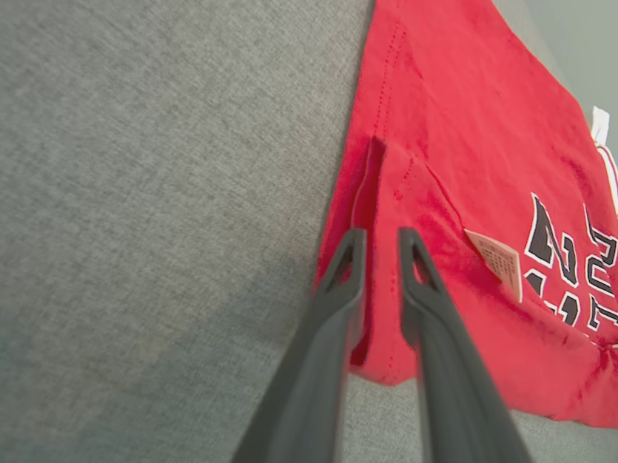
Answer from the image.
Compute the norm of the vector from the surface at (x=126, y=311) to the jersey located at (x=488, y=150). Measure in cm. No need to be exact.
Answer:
18 centimeters.
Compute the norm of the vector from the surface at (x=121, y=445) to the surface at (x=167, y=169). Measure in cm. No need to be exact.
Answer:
8 centimeters.
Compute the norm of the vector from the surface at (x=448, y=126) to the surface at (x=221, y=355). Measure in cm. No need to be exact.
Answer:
14 centimeters.
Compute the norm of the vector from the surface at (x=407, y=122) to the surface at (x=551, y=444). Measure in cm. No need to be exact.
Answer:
23 centimeters.
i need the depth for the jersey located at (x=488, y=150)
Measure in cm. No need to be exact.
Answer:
18 centimeters.
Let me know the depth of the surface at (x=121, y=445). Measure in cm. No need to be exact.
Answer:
11 centimeters.
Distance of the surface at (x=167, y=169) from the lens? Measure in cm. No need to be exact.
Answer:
11 centimeters.
